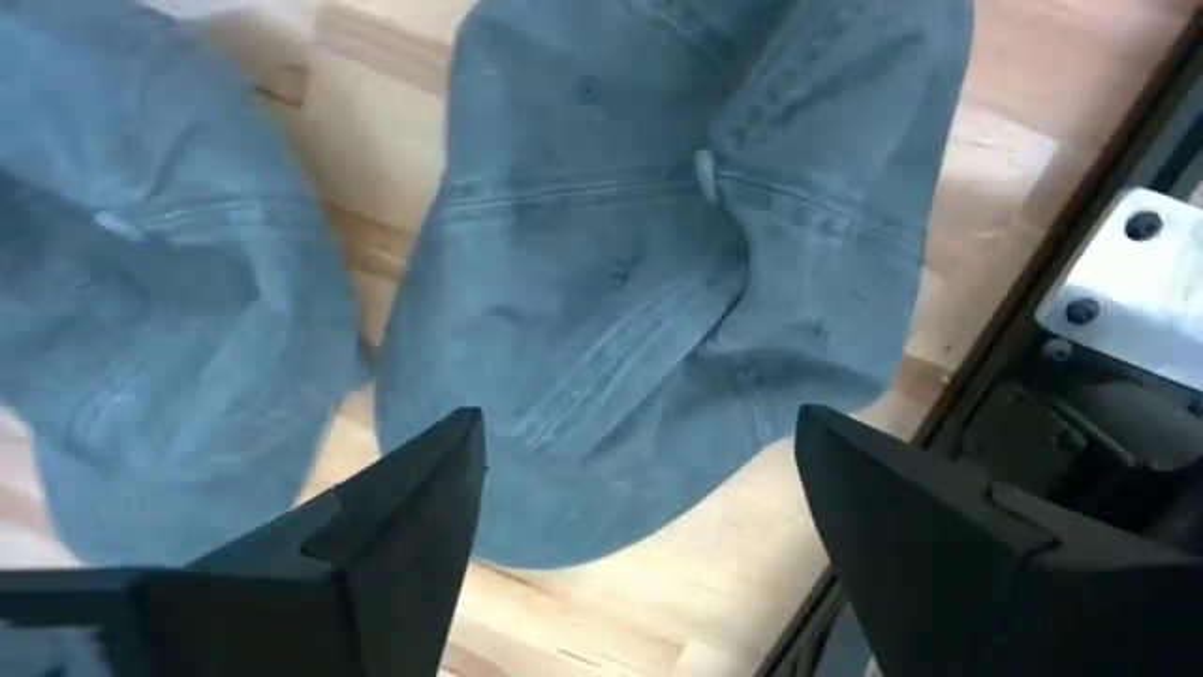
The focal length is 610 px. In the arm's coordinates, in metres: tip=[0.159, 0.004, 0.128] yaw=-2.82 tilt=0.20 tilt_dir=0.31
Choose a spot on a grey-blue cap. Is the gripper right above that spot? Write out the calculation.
Grey-blue cap: pixel (662, 283)
Where the gripper would land: (692, 281)
Gap right in the picture: about -0.010 m
Gap up in the picture: about -0.003 m
Picture right, in the arm's axes = (cos(yaw), sin(yaw)) = (cos(-2.82), sin(-2.82)) = (-0.949, -0.316)
Picture up, in the arm's axes = (-sin(yaw), cos(yaw)) = (0.316, -0.949)
Move = gap right * picture right + gap up * picture up = -0.010 * (-0.949, -0.316) + (-0.003) * (0.316, -0.949) = (0.009, 0.006) m
Target = tip + move = (0.159, 0.004) + (0.009, 0.006) = (0.168, 0.010) m
Distance to move = sqrt(0.009^2 + 0.006^2) = 0.011 m
Lined up (within 0.02 m)? 0.011 < 0.02, so yes
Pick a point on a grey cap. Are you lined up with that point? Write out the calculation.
Grey cap: pixel (181, 367)
Where the gripper would land: (692, 281)
Gap right in the picture: about -0.207 m
Gap up in the picture: about -0.046 m
Picture right, in the arm's axes = (cos(yaw), sin(yaw)) = (cos(-2.82), sin(-2.82)) = (-0.949, -0.316)
Picture up, in the arm's axes = (-sin(yaw), cos(yaw)) = (0.316, -0.949)
Move = gap right * picture right + gap up * picture up = -0.207 * (-0.949, -0.316) + (-0.046) * (0.316, -0.949) = (0.182, 0.109) m
Target = tip + move = (0.159, 0.004) + (0.182, 0.109) = (0.341, 0.113) m
Distance to move = sqrt(0.182^2 + 0.109^2) = 0.212 m
Lined up (within 0.02 m)? 0.212 >= 0.02, so no
